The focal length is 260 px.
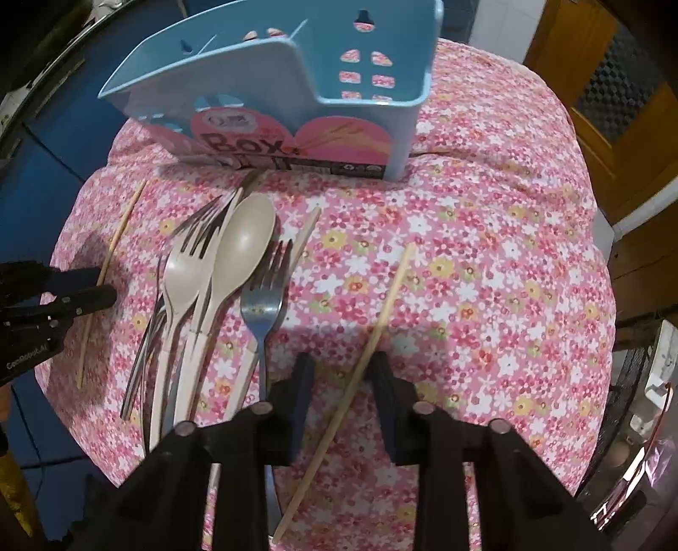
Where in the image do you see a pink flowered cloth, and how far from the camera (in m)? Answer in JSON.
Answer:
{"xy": [487, 262], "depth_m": 0.131}

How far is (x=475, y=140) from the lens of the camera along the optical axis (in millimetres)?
157

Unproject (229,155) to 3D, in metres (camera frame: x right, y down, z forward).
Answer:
(-0.075, -0.095, 0.148)

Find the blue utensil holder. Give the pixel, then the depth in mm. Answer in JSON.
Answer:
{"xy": [297, 84], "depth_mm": 77}

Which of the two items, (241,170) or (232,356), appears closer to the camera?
(232,356)

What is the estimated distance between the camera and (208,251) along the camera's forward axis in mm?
133

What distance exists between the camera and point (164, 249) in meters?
0.149

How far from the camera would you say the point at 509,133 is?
6.19 inches

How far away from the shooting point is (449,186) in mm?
160

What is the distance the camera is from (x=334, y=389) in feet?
0.400

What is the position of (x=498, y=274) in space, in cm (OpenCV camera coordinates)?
(9.1, -1.2, 12.9)

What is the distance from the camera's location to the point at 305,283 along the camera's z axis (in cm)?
13.6

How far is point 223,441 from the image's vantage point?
6.1 centimetres

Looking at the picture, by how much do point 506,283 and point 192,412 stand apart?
196mm

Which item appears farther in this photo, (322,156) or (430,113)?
(430,113)

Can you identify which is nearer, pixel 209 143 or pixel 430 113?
pixel 209 143

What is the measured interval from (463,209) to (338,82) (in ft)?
0.382

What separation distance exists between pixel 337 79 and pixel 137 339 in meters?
0.217

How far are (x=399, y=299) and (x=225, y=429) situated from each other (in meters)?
0.099
